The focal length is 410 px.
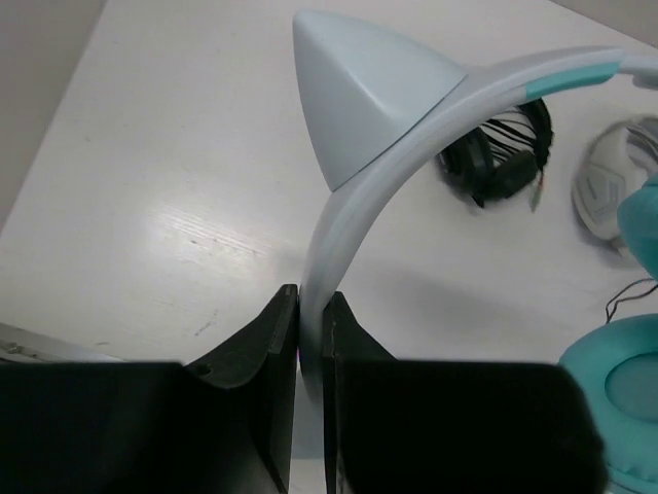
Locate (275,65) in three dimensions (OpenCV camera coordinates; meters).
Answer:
(-0.073, -0.251, 0.545)

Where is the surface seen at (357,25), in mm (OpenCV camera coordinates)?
(8, -64, 114)

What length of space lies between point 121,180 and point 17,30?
0.175 meters

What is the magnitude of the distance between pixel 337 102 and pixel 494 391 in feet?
0.325

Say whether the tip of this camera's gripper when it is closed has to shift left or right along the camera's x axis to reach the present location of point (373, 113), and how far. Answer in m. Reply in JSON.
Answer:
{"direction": "right", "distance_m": 0.018}

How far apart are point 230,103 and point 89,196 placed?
0.211 m

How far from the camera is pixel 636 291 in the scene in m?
0.593

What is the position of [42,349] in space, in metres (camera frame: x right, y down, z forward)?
(-0.338, 0.116, 0.472)

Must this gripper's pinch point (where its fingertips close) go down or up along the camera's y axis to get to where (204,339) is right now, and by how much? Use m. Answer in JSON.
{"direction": "down", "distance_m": 0.092}

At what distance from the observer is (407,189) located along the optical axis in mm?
555

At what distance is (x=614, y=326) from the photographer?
6.99 inches

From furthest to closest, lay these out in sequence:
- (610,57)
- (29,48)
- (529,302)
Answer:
(529,302), (29,48), (610,57)

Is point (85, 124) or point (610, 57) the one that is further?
point (85, 124)

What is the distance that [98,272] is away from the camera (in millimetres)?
484

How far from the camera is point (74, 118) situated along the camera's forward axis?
0.499 m

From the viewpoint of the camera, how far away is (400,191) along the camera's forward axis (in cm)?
55.3

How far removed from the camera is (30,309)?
468mm

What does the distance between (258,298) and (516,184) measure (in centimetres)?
35.9

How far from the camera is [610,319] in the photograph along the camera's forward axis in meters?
0.580

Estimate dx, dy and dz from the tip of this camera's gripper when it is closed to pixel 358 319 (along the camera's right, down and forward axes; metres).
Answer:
(0.044, 0.073, 0.378)

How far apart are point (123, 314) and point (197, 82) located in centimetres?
30.9

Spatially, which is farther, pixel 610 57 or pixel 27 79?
pixel 27 79

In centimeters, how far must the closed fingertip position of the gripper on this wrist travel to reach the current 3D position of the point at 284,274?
37.2

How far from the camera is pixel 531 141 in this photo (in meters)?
0.541

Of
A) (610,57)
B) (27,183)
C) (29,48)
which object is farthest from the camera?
(27,183)

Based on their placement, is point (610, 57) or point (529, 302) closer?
point (610, 57)

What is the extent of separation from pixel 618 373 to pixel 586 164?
0.517 meters
